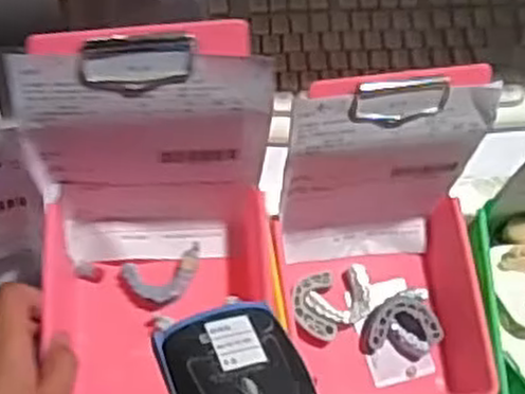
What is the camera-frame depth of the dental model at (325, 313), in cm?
67.7
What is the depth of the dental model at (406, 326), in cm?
67.2
